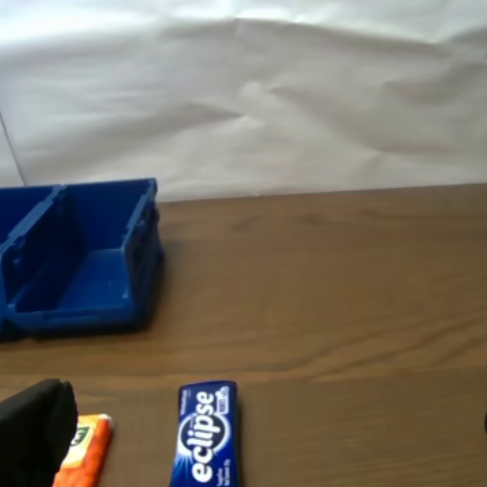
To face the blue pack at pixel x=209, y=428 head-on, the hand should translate 0.048 m left and 0.146 m down.
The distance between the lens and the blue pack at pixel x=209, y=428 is 0.264 m.
